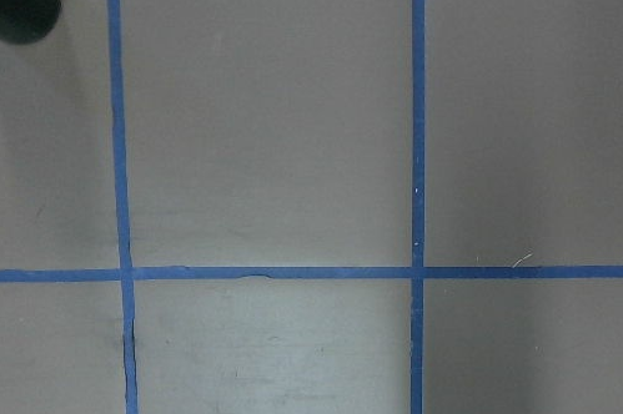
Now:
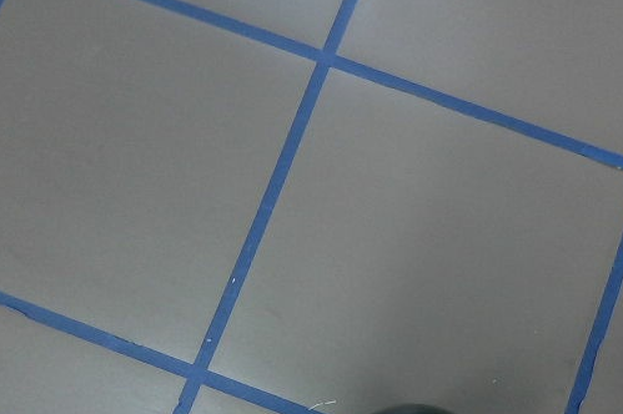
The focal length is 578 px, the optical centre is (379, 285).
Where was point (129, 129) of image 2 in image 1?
[279, 97]
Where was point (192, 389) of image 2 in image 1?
[418, 285]
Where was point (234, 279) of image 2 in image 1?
[416, 189]
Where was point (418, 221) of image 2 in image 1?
[547, 84]
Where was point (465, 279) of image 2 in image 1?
[601, 119]
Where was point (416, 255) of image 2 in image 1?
[555, 114]
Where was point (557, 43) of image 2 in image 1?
out of view
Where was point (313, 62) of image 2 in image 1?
out of view
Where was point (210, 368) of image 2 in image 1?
[425, 264]
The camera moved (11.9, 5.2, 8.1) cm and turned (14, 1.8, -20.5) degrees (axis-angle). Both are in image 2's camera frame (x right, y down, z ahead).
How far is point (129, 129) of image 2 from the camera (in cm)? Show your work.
Match in image 1: (279, 97)
Lens distortion: small
Corrected for the turn = (279, 97) rotated by (-14, -1.8, 20.5) degrees = (311, 216)
Parallax in x = 311 - 129 = 182 px
Pixels from centre = 311 - 379 = -68 px
Depth = (focal length × move right - pixels from centre × move ahead) / parallax = (578 × 11.9 - (-68) × 8.1) / 182 = (6878.2 - (-550.8)) / 182 = 7429 / 182 = 40.8 cm
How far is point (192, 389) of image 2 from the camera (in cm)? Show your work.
Match in image 1: (418, 285)
Lens distortion: small
Corrected for the turn = (418, 285) rotated by (-14, -1.8, 20.5) degrees = (373, 437)
Parallax in x = 373 - 192 = 181 px
Pixels from centre = 373 - 379 = -6 px
Depth = (focal length × move right - pixels from centre × move ahead) / parallax = (578 × 11.9 - (-6) × 8.1) / 181 = (6878.2 - (-48.6)) / 181 = 6926.8 / 181 = 38.3 cm
